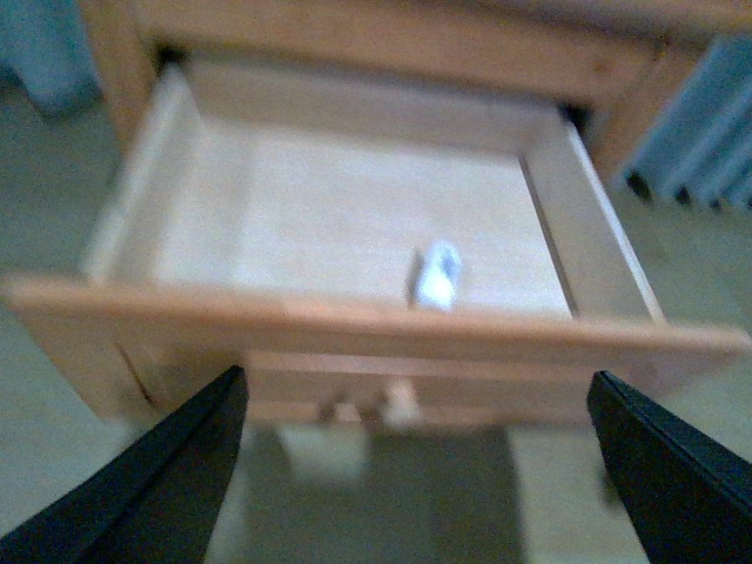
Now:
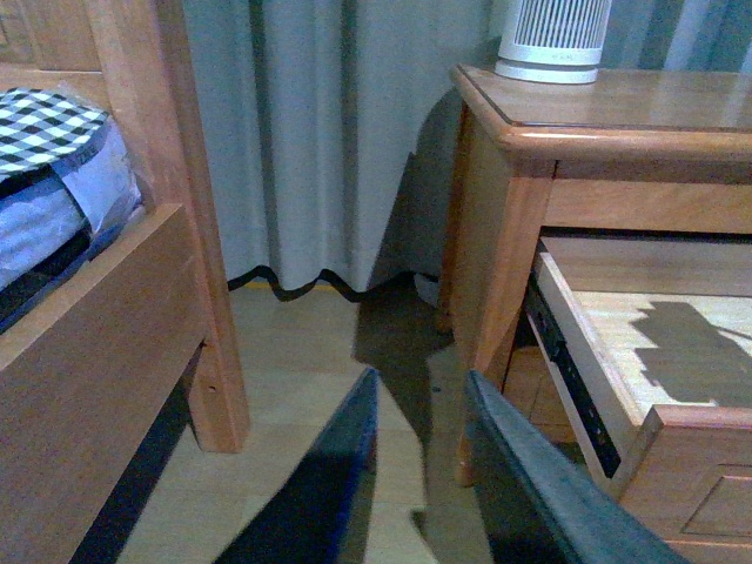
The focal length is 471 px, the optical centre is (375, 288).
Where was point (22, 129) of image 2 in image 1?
out of view
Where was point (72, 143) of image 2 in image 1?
out of view
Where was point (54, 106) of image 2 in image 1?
out of view
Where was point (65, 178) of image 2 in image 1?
out of view
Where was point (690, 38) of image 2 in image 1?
out of view
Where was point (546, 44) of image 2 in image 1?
out of view
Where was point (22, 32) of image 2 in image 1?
out of view
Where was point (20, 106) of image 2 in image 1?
out of view
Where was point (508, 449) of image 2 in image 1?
on the gripper
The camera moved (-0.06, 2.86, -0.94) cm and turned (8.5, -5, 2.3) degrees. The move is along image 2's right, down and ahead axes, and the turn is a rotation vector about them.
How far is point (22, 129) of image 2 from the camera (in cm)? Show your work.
In image 1: out of view, so can't triangulate
Estimated depth ≈ 34.5 cm
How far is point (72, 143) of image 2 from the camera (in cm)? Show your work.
In image 1: out of view, so can't triangulate
Estimated depth ≈ 34.9 cm
